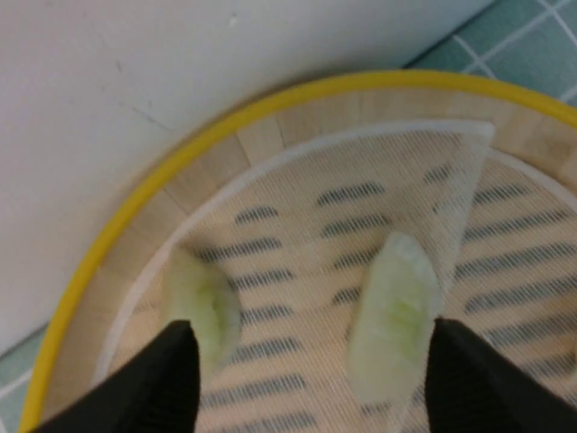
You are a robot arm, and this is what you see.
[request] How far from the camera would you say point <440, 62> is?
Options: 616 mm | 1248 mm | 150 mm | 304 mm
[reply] 304 mm
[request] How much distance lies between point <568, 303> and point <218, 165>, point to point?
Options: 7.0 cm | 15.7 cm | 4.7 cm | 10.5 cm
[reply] 15.7 cm
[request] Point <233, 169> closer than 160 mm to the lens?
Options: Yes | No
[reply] No
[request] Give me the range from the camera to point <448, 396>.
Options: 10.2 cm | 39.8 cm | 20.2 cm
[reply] 10.2 cm
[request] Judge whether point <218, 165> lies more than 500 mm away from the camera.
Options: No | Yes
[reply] No
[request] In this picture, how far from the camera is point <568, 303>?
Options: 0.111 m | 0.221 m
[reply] 0.221 m
